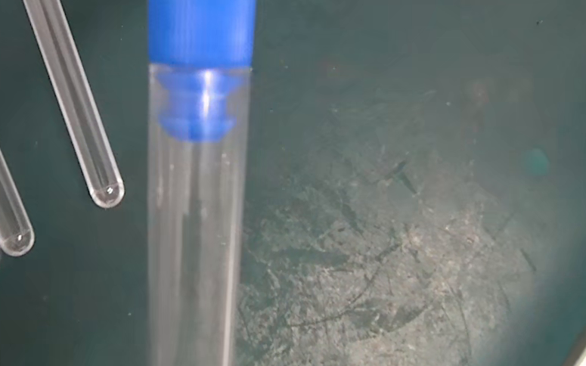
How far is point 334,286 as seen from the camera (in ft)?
0.707

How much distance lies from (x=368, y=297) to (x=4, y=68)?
0.175m

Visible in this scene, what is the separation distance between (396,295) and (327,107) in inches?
3.06

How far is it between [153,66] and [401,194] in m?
0.167

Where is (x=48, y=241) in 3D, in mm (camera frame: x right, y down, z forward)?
(-98, 22, 189)

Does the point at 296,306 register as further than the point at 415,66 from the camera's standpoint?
No

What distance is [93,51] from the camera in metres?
0.203

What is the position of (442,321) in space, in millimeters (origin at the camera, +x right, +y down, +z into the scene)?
(57, 52, 225)

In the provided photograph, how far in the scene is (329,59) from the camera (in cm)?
22.7

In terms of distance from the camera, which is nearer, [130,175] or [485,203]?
[130,175]

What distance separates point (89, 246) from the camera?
0.193 meters

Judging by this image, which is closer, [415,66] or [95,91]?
[95,91]

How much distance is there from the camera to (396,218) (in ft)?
0.740

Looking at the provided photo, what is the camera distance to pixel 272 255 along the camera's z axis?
21.1 centimetres

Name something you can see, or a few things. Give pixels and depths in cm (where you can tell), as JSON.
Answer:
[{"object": "clear test tube", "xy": [192, 266]}, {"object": "blue stopper", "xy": [203, 26], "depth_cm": 7.1}]

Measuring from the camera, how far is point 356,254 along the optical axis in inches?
8.64

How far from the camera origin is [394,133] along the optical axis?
0.230 meters

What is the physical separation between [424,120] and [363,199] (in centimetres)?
4.3
